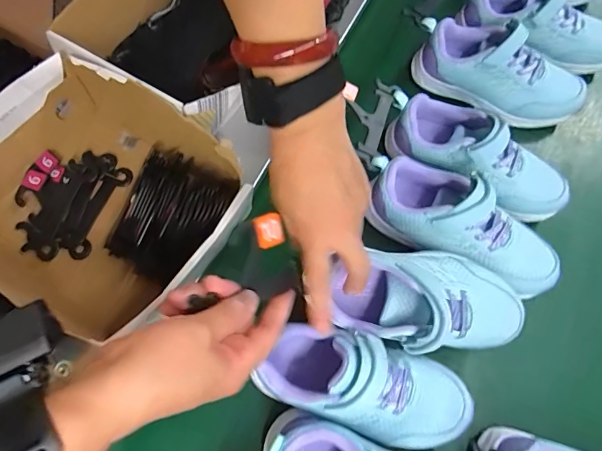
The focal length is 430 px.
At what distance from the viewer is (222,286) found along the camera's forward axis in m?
0.288

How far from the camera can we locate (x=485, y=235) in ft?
1.330

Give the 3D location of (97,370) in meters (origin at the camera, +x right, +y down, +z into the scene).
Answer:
(-0.111, 0.079, 0.231)

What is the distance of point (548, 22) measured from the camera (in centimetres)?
49.5

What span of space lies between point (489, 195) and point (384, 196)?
0.299 ft

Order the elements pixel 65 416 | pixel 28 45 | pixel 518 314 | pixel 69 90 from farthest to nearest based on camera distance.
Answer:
1. pixel 28 45
2. pixel 69 90
3. pixel 518 314
4. pixel 65 416

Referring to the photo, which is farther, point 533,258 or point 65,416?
point 533,258

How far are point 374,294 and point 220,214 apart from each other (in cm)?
15.5

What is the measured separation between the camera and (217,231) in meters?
0.338

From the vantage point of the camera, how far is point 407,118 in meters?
0.450

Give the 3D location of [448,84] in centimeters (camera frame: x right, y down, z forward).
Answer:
(17.3, -16.7, 50.6)

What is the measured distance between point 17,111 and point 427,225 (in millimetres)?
401

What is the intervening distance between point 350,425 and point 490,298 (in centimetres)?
15.8

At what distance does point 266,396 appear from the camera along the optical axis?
398mm

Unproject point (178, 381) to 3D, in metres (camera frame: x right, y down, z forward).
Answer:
(-0.068, 0.085, 0.236)

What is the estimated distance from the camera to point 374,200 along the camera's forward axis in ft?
1.409

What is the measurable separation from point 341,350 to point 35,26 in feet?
3.959

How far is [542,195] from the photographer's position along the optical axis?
1.434 feet

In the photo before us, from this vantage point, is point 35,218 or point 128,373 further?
point 35,218

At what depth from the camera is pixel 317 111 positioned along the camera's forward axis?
11.09 inches

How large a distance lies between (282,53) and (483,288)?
26.2cm

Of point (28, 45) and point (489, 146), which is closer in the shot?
point (489, 146)

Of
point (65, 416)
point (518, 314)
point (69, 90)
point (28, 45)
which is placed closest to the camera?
point (65, 416)
